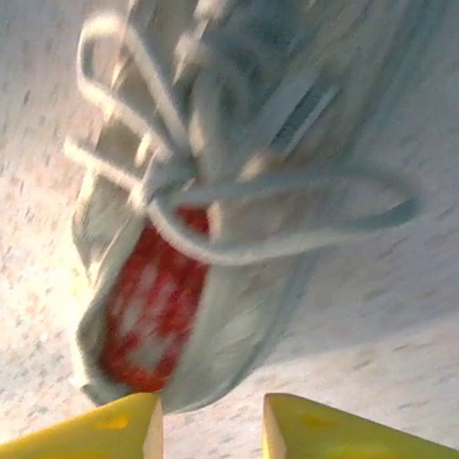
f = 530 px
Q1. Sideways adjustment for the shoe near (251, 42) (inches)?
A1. Seen from the wrist camera, the shoe near (251, 42) is offset from the fingertips by 0.4 inches to the right.

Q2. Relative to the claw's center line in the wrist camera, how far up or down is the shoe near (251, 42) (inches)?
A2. The TCP, moving up or down in the tool frame to center on the shoe near (251, 42), needs to go 2.1 inches up.

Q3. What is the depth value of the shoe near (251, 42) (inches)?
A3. Relative to the camera, the shoe near (251, 42) sits at a depth of 5.6 inches.

